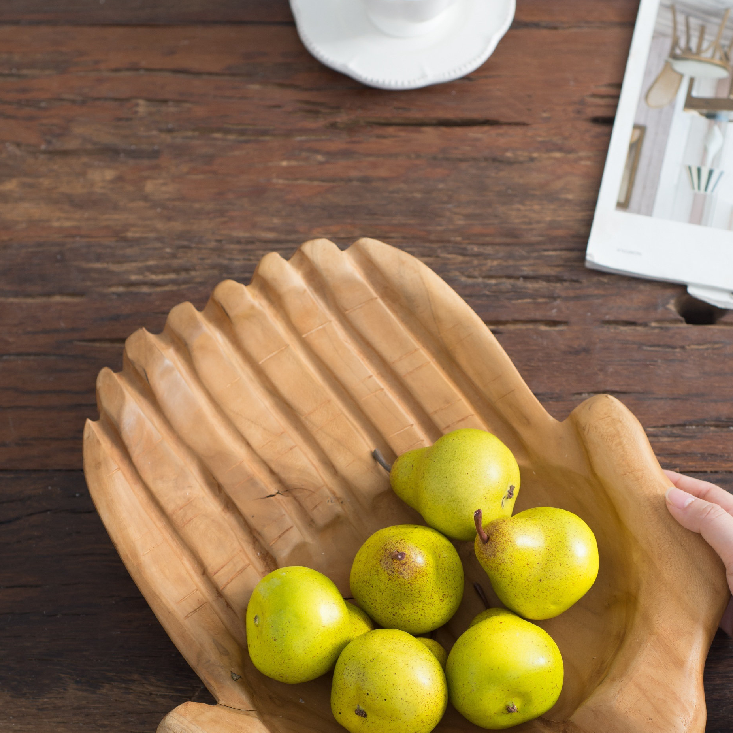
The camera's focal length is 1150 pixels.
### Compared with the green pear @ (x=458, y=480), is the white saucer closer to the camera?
No

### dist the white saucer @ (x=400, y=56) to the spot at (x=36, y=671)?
47.3 cm or so.

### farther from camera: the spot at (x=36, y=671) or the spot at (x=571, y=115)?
The spot at (x=571, y=115) is further away.

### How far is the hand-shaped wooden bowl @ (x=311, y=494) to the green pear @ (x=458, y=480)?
I'd say 9.8 cm.

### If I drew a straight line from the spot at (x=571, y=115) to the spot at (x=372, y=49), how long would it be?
Estimated: 14.5 cm.

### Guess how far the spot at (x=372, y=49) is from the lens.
That's 78.3 cm.

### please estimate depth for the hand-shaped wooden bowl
Somewhere near 67.2 cm.

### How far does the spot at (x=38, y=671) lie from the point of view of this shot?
Around 69.0 cm.

